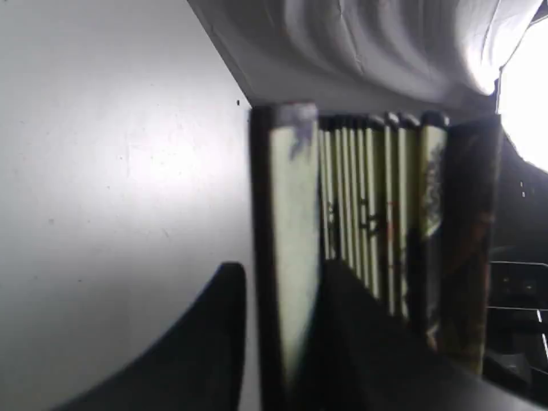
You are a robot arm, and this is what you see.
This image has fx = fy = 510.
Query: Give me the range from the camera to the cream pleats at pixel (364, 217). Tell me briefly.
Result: That's 0.144 meters.
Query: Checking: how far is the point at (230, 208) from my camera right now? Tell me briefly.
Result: Close to 0.414 meters.
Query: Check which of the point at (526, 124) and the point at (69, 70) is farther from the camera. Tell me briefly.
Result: The farther one is the point at (526, 124).
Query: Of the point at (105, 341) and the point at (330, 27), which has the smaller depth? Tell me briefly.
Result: The point at (105, 341) is closer to the camera.
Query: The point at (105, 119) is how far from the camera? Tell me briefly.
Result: 0.222 meters from the camera.
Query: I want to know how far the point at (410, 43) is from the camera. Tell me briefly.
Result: About 2.091 meters from the camera.
